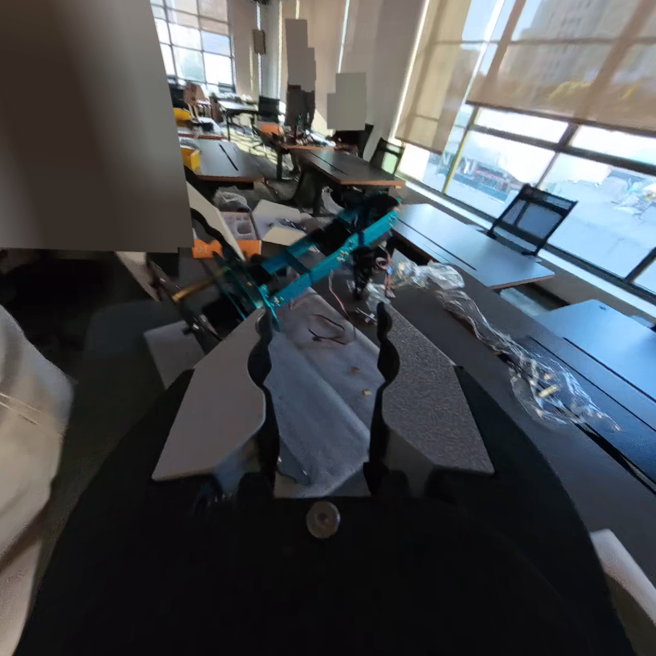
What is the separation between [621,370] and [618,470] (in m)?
1.15

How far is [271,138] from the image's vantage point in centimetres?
370.2

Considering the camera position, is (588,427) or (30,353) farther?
(588,427)

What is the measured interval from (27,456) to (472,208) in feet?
14.70

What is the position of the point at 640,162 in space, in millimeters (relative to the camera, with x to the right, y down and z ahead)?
(2671, -1415, 2353)

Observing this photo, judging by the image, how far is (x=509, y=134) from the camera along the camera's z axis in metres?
3.17

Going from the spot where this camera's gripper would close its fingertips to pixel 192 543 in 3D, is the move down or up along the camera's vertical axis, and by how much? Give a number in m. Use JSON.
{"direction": "down", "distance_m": 0.050}

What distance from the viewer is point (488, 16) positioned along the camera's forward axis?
309.0cm

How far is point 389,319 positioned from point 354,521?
8.0cm

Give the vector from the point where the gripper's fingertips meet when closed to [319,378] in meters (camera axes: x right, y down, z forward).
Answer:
(-0.010, 0.081, 0.216)

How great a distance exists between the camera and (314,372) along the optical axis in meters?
0.38

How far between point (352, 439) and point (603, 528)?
0.27 meters

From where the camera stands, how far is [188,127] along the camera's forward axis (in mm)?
3283

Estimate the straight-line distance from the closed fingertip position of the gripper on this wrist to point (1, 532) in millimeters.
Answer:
302

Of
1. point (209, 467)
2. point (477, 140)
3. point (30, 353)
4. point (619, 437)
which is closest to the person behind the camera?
point (209, 467)

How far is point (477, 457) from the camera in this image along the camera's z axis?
6.4cm

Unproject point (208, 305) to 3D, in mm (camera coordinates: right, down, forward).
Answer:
(-133, -25, 307)

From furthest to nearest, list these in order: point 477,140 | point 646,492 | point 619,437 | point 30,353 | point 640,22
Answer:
point 477,140 → point 640,22 → point 619,437 → point 646,492 → point 30,353

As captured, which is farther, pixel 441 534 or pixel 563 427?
pixel 563 427

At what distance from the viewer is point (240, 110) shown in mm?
4896

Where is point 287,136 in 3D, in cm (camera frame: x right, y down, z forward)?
(-54.5, -255.8, 367.7)

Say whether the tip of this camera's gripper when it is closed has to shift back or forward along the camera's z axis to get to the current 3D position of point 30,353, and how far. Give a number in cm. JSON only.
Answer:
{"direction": "forward", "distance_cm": 12.0}

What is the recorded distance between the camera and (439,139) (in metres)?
3.86

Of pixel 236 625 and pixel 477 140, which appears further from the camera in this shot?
pixel 477 140

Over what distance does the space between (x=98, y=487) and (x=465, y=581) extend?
7.2 cm

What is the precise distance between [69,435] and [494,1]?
5028 millimetres

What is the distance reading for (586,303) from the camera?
59.76 inches
